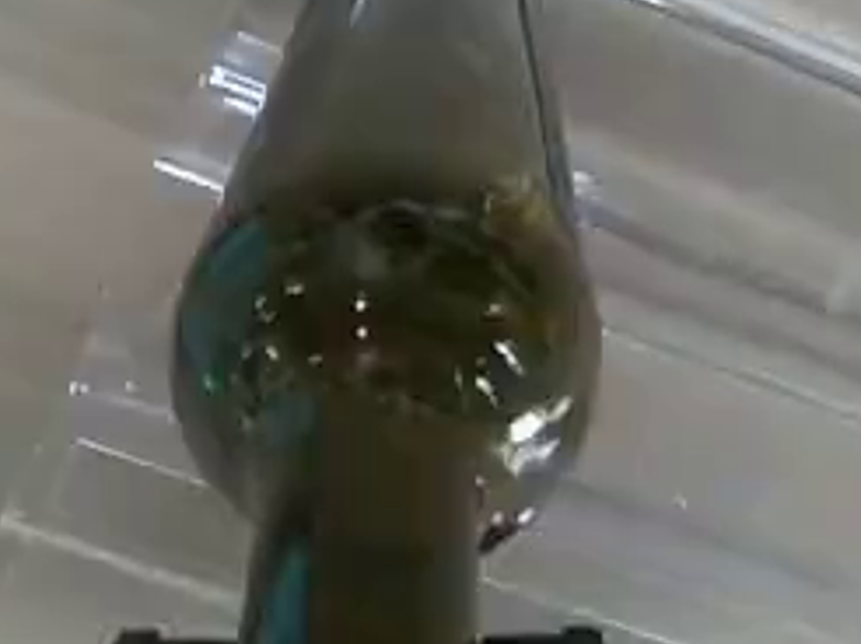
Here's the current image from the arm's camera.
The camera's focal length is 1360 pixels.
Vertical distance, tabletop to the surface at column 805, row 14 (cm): 0
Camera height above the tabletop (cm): 44
